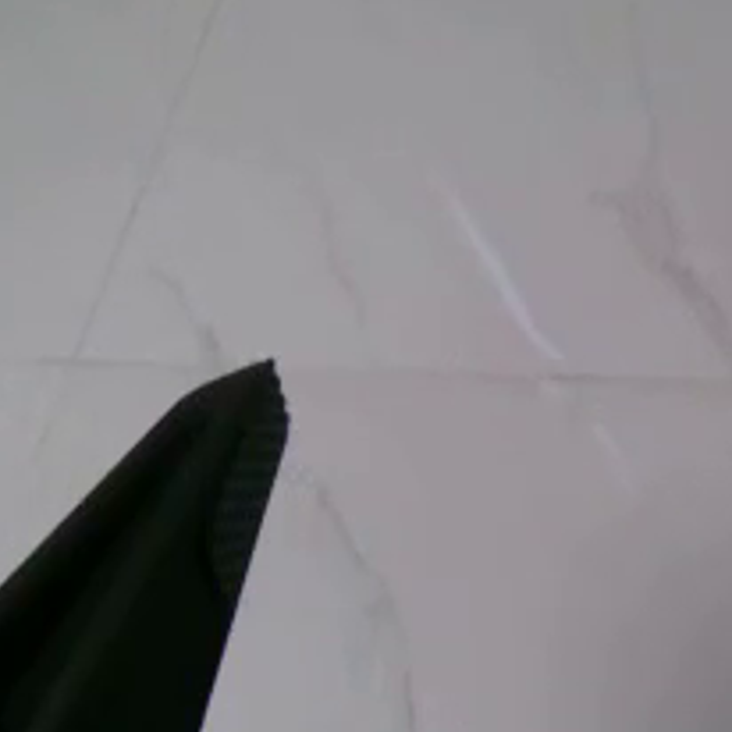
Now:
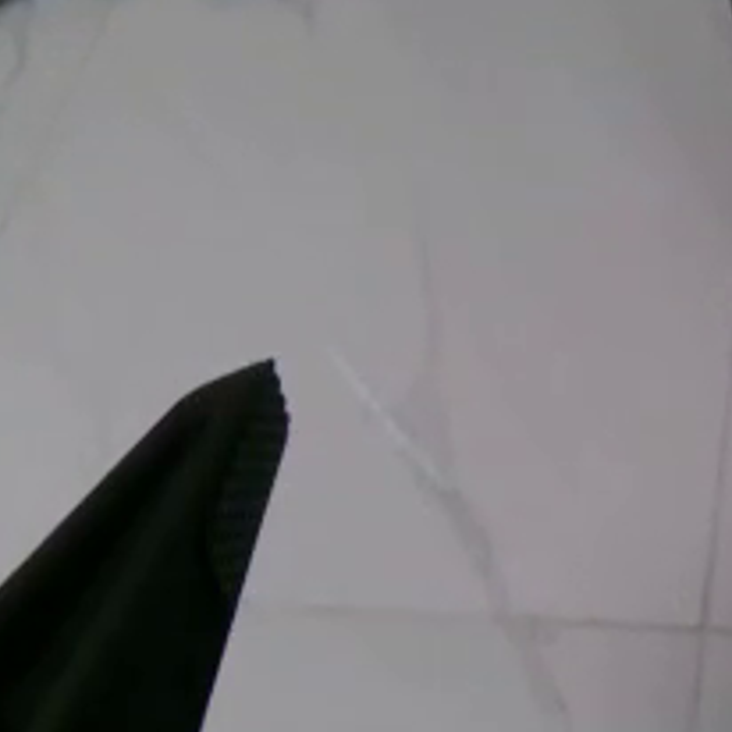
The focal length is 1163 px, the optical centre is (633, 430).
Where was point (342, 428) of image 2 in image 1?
[568, 219]
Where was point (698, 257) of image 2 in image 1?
out of view
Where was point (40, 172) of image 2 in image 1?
out of view
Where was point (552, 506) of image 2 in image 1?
out of view
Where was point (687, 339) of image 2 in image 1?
out of view
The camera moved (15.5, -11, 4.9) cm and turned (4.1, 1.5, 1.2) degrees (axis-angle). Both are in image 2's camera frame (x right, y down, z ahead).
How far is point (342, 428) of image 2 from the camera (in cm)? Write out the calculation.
In image 1: (568, 219)
Lens distortion: small
Without the rotation = (568, 219) rotated by (-4.1, -1.5, -1.2) degrees = (535, 305)
Parallax in x = 535 - 342 = 193 px
Pixels from centre = 535 - 633 = -98 px
Depth = (focal length * move right - pixels from centre * move ahead) / parallax = (1163 * 15.5 - (-98) * 4.9) / 193 = (18026.5 - (-480.2)) / 193 = 18506.7 / 193 = 95.9 cm
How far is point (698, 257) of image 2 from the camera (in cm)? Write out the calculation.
In image 1: out of view, so can't triangulate
Depth: about 95.1 cm
